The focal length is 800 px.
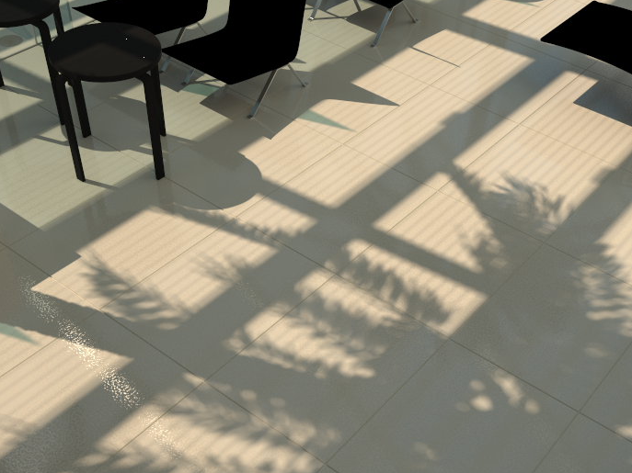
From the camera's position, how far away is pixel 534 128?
6266 mm

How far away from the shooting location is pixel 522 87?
6.72 meters

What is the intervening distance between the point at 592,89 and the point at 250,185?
3.06 meters

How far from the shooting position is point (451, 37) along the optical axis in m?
7.33

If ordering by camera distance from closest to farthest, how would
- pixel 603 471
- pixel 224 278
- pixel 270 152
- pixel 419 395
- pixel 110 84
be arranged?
pixel 603 471 < pixel 419 395 < pixel 224 278 < pixel 270 152 < pixel 110 84

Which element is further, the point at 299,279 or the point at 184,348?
the point at 299,279

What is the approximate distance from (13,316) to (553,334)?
3063mm

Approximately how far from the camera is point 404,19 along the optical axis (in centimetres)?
754

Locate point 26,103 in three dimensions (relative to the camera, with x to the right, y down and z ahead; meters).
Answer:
(-2.12, -0.95, 6.22)

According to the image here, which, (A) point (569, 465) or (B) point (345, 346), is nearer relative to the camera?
(A) point (569, 465)

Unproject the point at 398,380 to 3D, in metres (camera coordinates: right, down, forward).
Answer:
(0.45, 0.77, 4.25)

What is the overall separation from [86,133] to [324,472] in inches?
128

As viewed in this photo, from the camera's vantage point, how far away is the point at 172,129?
6.04 metres

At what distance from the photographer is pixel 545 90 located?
264 inches

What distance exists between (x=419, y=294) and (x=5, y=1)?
3.36m

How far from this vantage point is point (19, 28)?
22.0ft

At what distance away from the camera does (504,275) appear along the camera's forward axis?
4950mm

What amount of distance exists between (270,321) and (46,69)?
325 centimetres

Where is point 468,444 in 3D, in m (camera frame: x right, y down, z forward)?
(0.77, 1.05, 3.94)

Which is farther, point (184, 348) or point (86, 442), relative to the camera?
point (184, 348)

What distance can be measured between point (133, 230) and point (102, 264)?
355 mm

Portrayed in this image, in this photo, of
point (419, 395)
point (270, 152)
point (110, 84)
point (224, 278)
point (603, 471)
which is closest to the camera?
point (603, 471)

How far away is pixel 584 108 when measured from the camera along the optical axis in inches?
257
